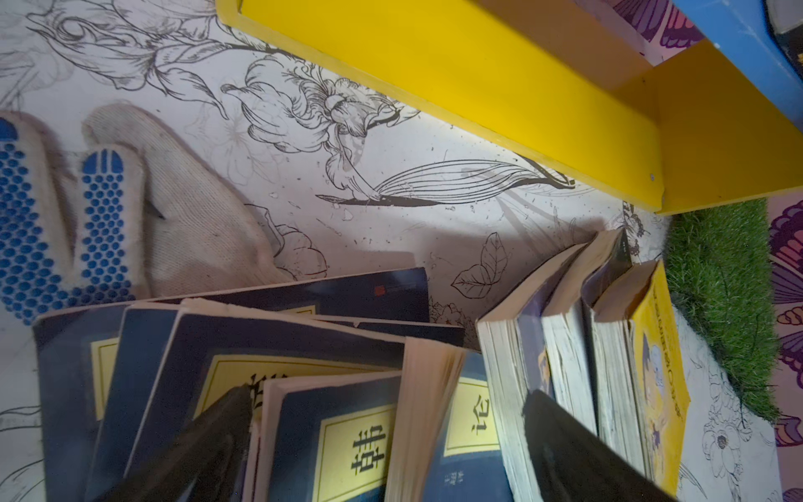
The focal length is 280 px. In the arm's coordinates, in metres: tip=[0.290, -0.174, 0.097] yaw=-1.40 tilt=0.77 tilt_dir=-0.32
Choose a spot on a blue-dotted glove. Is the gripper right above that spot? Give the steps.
Blue-dotted glove: at (51, 277)
Spot straight below the gripper: (359, 390)
Error right in the picture ≈ -0.122 m
Error up in the picture ≈ 0.042 m
Picture right, in the arm's axes = (cos(yaw), sin(yaw)) = (cos(-1.40), sin(-1.40)) = (0.170, -0.985)
Picture up, in the arm's axes = (-sin(yaw), cos(yaw)) = (0.985, 0.170)
Move = error right * picture right + error up * picture up = -0.122 * (0.170, -0.985) + 0.042 * (0.985, 0.170) = (0.021, 0.127) m
Target = tip + move = (0.290, -0.174) + (0.021, 0.127) = (0.311, -0.047) m
Length of the move = sqrt(0.021^2 + 0.127^2) = 0.129 m
Lined up (within 0.02 m)? 0.129 >= 0.02, so no
